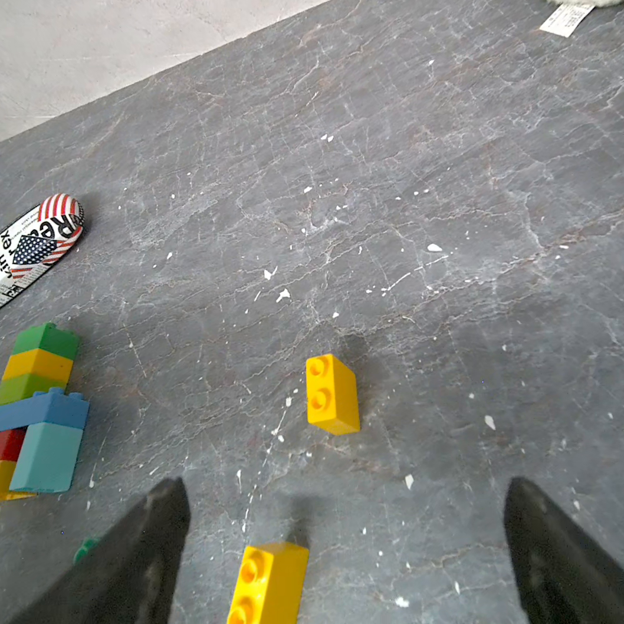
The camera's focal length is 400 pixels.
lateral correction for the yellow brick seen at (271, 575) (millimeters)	36 left
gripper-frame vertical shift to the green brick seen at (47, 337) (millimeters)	99 down
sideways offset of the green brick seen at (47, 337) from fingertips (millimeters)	246 left
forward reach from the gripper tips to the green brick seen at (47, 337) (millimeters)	198
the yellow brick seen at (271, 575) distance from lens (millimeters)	178
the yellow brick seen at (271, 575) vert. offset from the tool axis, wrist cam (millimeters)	106 down
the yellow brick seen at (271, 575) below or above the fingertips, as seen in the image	below
